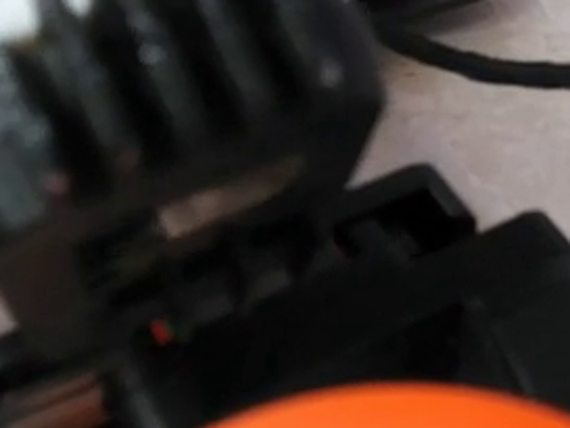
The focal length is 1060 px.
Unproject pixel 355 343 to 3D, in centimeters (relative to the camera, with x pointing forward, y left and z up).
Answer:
(14.3, -0.9, -1.7)

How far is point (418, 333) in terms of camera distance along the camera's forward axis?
14.6cm

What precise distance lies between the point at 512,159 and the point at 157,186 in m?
0.390

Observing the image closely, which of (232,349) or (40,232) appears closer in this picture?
(40,232)

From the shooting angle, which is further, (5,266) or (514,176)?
(514,176)

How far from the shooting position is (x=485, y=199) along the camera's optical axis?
1.452ft

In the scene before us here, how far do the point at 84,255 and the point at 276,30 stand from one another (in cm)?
2.8

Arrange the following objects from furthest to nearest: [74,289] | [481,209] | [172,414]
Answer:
[481,209] > [172,414] > [74,289]

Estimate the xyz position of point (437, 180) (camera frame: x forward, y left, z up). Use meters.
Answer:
(0.166, -0.024, 0.005)

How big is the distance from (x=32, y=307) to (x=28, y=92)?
0.105 feet

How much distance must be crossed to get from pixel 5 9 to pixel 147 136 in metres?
0.014

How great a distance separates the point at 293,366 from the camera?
141 millimetres

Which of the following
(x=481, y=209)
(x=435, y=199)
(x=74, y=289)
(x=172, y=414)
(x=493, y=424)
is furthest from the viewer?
(x=481, y=209)

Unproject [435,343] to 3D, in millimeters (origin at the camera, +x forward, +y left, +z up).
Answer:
(148, -21, -18)

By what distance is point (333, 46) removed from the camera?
0.079 meters

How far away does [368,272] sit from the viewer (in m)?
0.152

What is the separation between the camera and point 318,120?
87 mm

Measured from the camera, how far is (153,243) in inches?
3.92

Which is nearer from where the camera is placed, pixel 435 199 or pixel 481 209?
pixel 435 199

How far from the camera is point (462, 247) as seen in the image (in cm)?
15.4

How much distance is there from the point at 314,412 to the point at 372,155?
41.1cm

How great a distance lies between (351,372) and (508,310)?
0.023 meters

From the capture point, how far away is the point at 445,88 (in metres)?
0.502
